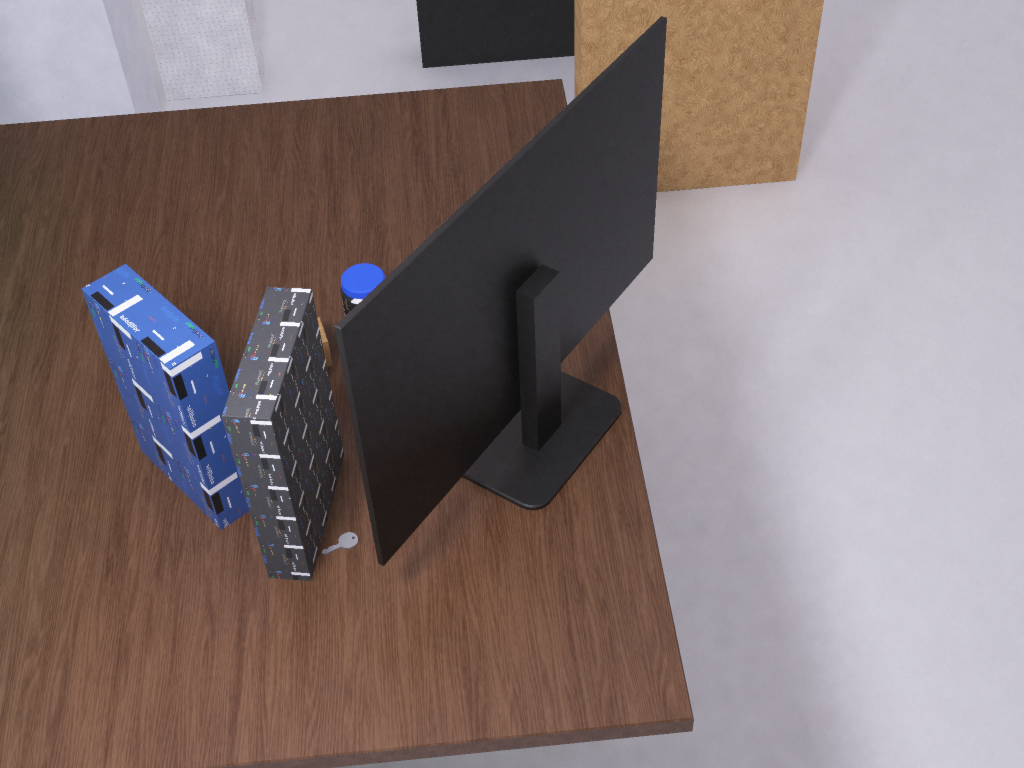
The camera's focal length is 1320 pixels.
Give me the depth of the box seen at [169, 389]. Somewhere near 4.9 ft.
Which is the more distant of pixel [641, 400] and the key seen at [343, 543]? The farther one is pixel [641, 400].
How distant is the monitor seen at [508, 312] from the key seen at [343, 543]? Best guess: 1.2 ft.
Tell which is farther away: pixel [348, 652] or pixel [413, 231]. Pixel [413, 231] is deeper.
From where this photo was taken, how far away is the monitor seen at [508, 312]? 5.0 ft or so.
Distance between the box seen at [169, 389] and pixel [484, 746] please It's about 1.7 ft.
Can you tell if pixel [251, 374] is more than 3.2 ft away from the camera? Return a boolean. true
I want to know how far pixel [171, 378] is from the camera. Estimated at 4.8 ft.
